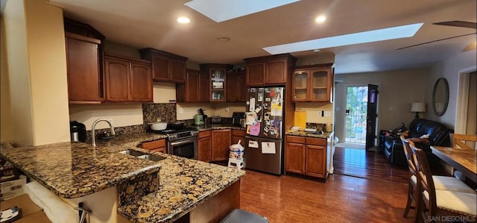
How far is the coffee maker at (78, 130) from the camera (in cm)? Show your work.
Edge pixels: (78, 121), (78, 141)
Actual size ~ 24.1 cm
Size in pixels = 141 - 121 = 20 px
Focal length ~ 200 px
Distance = focal length * actual size / size in pixels = 200 * 24.1 / 20 = 241.0 cm
